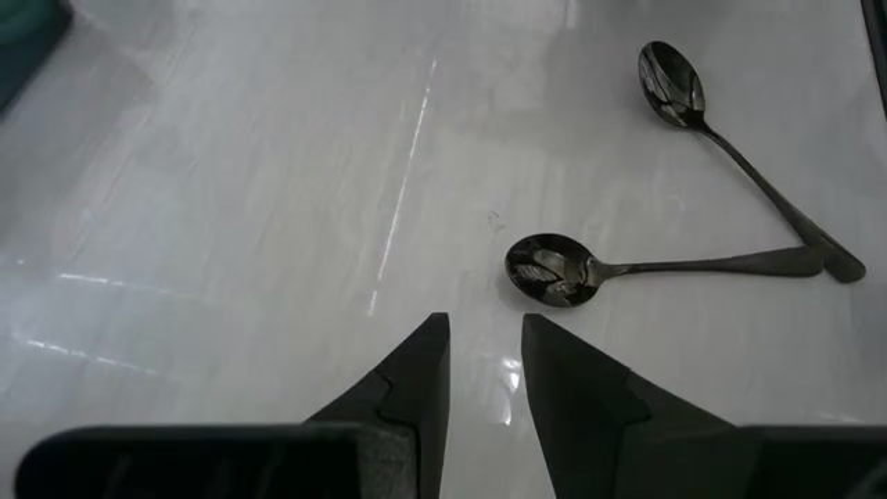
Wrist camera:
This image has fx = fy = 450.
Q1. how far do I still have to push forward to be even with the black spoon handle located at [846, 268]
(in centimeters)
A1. 12.5 cm.

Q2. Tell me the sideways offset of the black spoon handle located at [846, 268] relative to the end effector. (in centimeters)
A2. Right by 20.3 cm.

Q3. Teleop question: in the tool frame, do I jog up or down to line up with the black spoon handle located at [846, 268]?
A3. Down.

